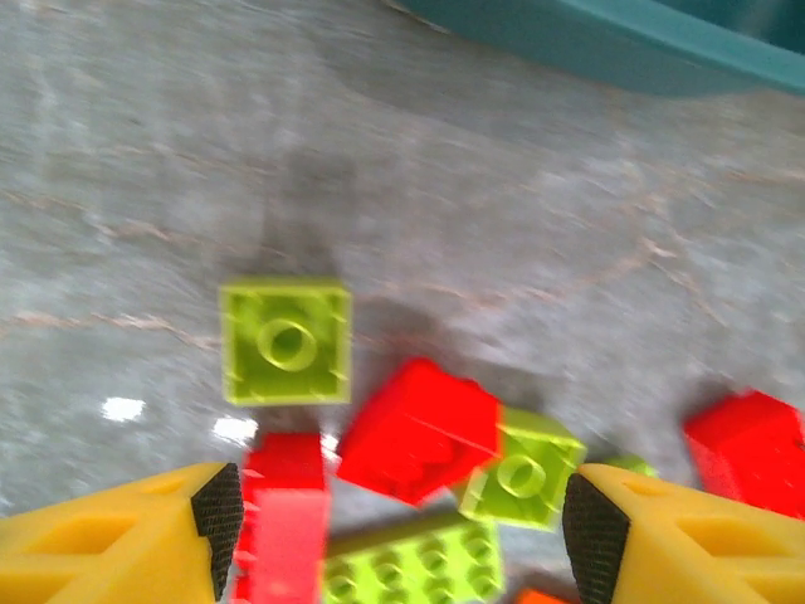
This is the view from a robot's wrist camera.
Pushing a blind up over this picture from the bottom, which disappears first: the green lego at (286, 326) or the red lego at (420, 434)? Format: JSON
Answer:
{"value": "the red lego"}
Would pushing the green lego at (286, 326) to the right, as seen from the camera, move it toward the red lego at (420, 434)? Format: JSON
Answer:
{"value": "yes"}
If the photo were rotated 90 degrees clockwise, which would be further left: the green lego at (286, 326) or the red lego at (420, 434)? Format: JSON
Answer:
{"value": "the red lego"}
